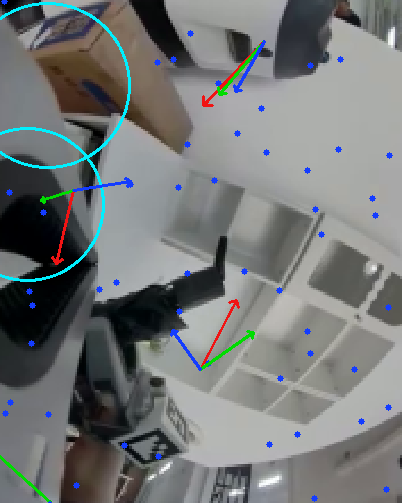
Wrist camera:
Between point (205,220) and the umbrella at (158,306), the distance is 78.9 centimeters.
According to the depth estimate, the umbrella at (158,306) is 18.0 centimeters from the camera.
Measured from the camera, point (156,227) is 69.4 centimeters away.
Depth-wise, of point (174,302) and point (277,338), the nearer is point (174,302).
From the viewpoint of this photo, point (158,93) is 47.2 centimeters away.
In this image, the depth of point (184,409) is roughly 131.2 centimeters.
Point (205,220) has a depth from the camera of 93.9 centimeters.
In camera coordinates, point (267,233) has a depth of 88.9 centimeters.
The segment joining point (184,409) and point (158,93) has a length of 199.0 centimeters.
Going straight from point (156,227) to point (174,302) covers 54.4 centimeters.
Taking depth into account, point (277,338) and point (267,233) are 59.7 centimeters apart.
